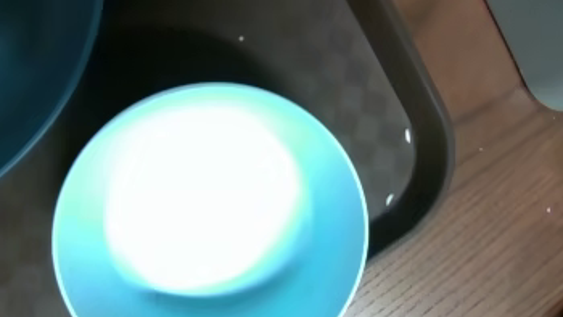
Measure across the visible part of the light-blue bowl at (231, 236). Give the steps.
Real span ~ 12.0 cm
Endpoints: (53, 236), (367, 236)
Span in pixels = 367 - 53 = 314 px
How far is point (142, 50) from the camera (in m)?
0.230
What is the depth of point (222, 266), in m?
0.245
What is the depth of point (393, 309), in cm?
27.6
